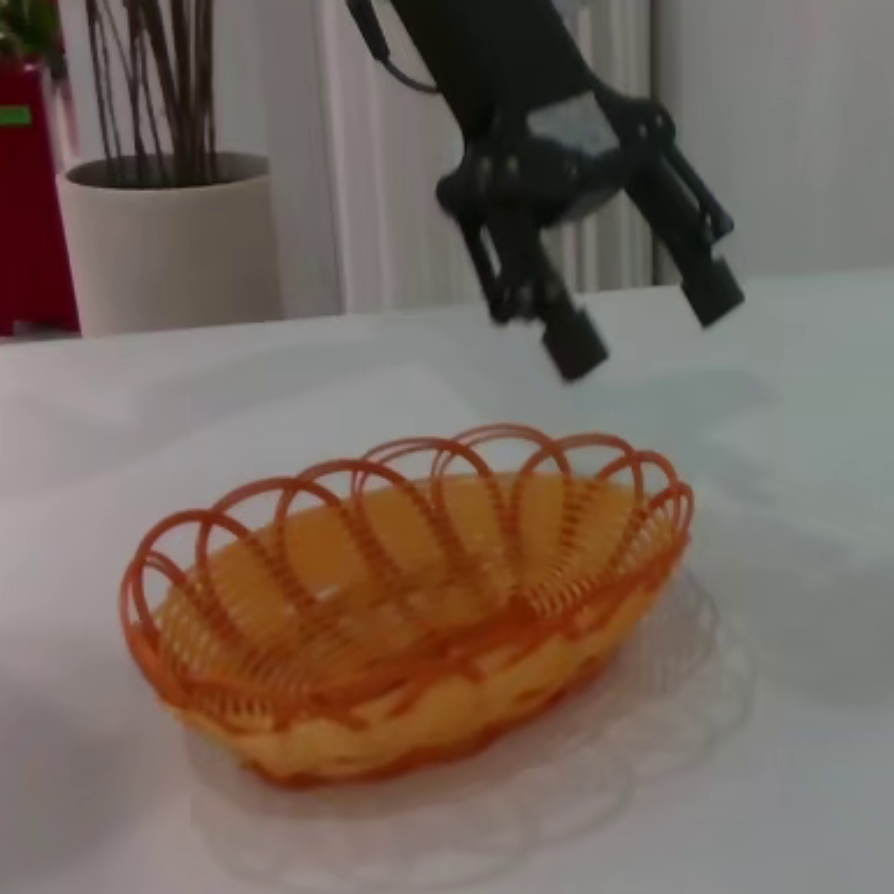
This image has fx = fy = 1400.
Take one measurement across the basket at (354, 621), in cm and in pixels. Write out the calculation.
Physical size ≈ 15.5 cm
Edges: (148, 681), (690, 523)
Size in pixels = √((690 − 148)² + (681 − 523)²) = 565 px
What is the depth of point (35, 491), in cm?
54.7
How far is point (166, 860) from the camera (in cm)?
33.7
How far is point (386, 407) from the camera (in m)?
0.63
